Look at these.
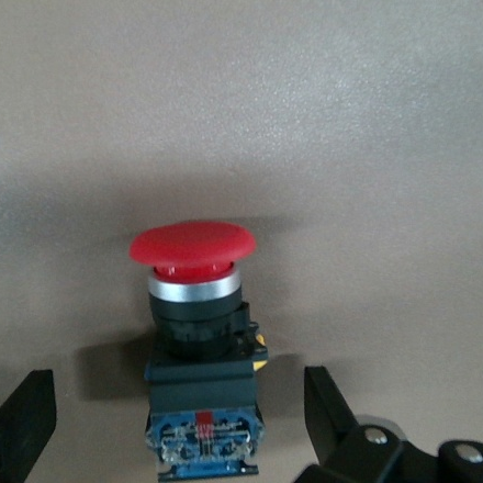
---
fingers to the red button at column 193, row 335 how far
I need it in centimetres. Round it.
4
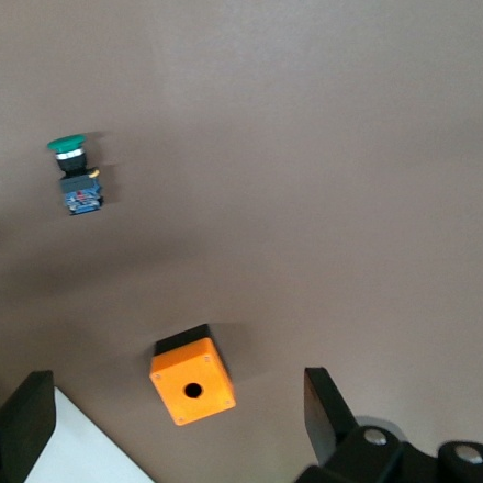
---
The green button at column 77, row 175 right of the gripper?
No.
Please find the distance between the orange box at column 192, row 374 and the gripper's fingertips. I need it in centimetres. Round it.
32
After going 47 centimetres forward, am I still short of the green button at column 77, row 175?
No.
